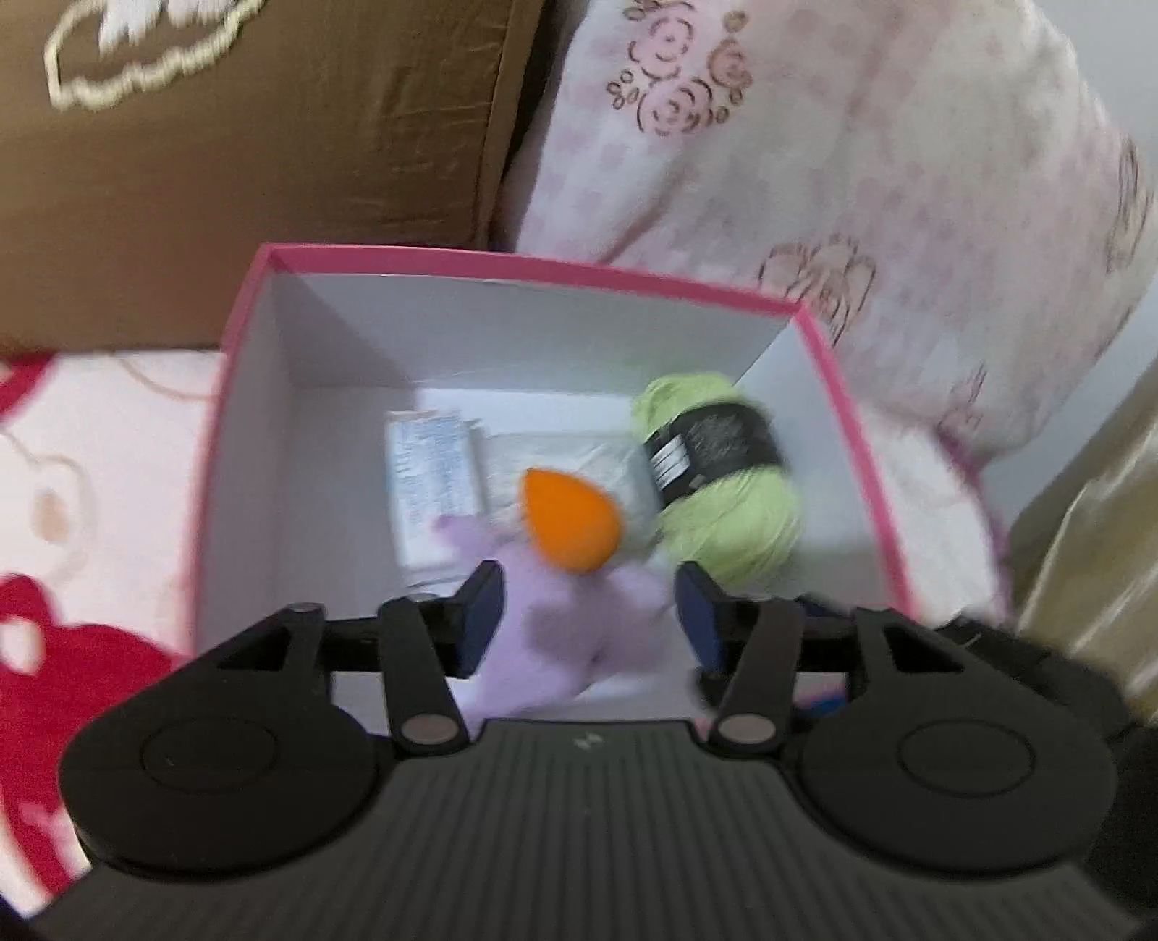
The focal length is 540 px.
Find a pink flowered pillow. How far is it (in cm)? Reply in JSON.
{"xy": [833, 182], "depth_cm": 26.7}
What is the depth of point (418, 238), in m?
0.255
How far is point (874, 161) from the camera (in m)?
0.255
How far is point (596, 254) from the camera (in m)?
0.291
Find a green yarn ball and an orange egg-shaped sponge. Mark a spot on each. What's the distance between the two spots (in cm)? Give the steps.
Green yarn ball: pixel (728, 485), depth ≈ 26.1 cm
Orange egg-shaped sponge: pixel (572, 525), depth ≈ 23.5 cm
Difference in the image plane ≈ 7.8 cm
Depth difference = 26.1 - 23.5 = 2.6 cm
Total distance = sqrt(difference in the image plane^2 + depth difference^2) = sqrt(7.8^2 + 2.6^2) = 8.2 cm
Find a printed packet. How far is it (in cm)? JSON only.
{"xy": [435, 471], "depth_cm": 26.8}
